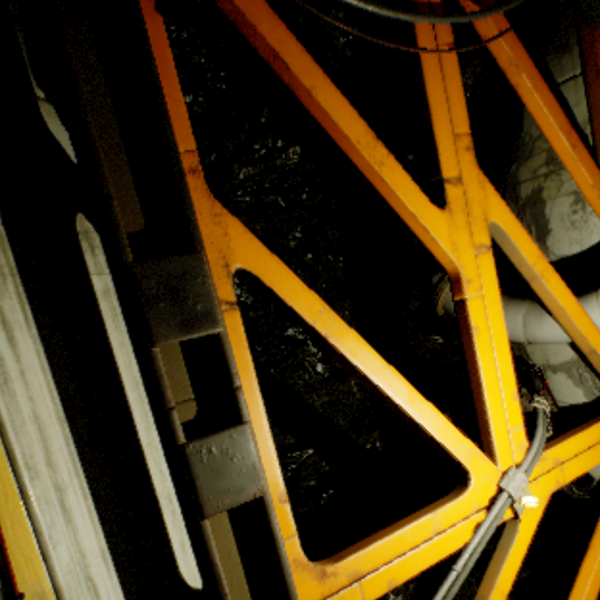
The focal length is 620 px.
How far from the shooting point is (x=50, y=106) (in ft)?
14.4

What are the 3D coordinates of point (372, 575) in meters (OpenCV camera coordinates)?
(0.51, 1.98, 4.10)

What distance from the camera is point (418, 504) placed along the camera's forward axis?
6.50 metres

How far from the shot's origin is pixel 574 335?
5.79 m

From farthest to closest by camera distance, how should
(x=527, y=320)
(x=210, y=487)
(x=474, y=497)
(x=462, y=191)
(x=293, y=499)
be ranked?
(x=527, y=320) → (x=293, y=499) → (x=462, y=191) → (x=474, y=497) → (x=210, y=487)

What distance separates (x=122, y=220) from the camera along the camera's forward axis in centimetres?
372

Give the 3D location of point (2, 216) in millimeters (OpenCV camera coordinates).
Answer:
(-1575, -400, 3578)

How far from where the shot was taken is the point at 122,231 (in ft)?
11.6

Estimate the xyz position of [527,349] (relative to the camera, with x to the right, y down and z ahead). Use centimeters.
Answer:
(288, 65, 757)

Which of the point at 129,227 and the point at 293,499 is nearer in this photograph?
the point at 129,227

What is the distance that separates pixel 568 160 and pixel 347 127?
2646 mm

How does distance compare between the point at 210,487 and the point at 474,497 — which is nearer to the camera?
the point at 210,487

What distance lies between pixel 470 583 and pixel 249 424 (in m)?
4.08

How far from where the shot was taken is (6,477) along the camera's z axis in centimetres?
306

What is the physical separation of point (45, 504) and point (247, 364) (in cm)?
137

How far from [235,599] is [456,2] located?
521 cm

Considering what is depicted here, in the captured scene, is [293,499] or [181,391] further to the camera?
[293,499]

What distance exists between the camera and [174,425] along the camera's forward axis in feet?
11.5

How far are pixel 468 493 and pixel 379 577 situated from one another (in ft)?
3.46

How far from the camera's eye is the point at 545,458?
521 centimetres

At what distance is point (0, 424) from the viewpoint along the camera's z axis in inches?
121

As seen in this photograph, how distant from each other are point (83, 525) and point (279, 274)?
191cm

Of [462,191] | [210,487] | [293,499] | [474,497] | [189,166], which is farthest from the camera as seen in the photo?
[293,499]
